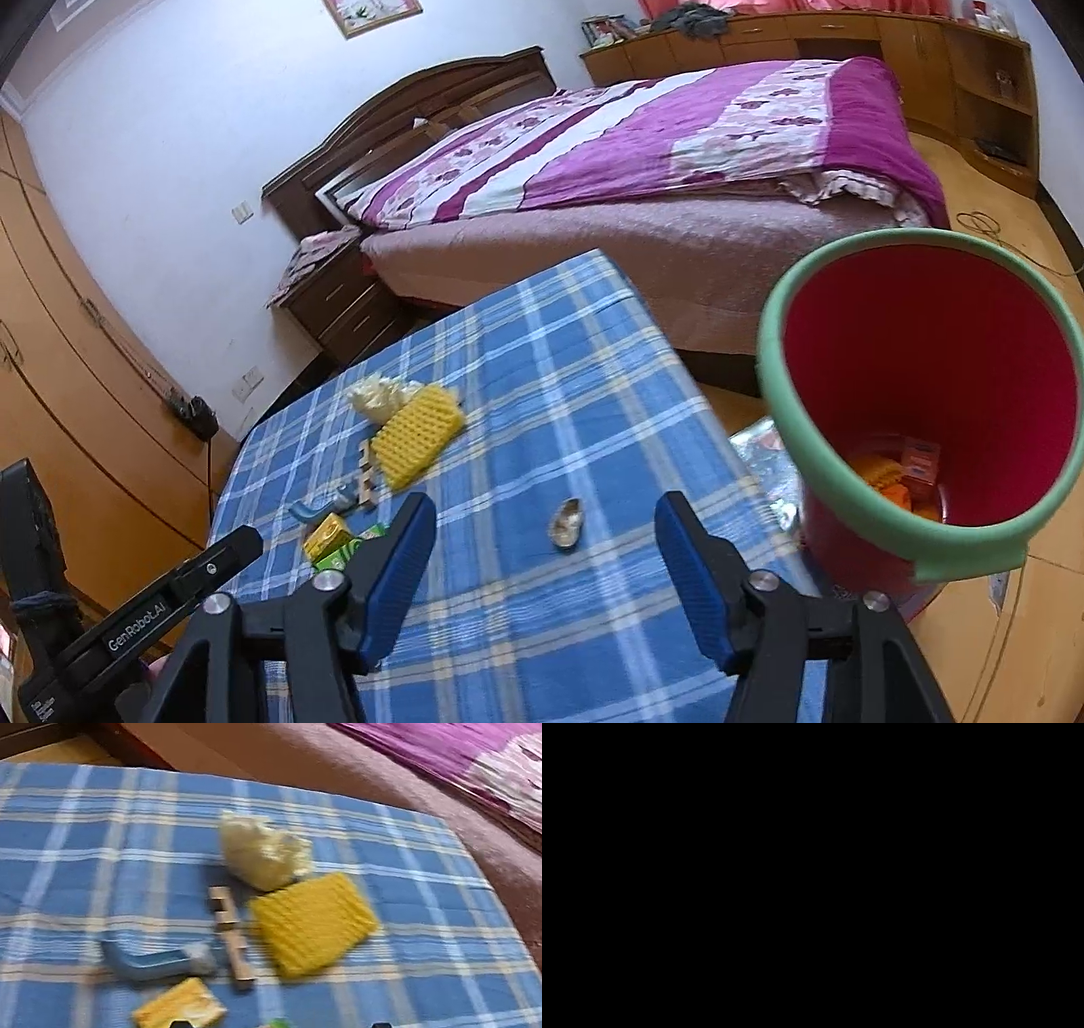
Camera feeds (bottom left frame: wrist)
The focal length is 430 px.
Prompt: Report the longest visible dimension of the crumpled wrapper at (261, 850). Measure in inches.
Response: About 2.7 inches, I think.

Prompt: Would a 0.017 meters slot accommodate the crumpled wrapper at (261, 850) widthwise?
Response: no

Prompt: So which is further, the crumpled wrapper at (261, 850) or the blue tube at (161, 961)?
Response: the crumpled wrapper

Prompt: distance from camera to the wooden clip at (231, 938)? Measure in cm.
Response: It's about 26.3 centimeters away.

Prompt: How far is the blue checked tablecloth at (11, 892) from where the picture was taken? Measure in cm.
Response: Its depth is about 24.9 centimeters.

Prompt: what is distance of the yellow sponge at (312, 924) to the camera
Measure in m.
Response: 0.276 meters from the camera.

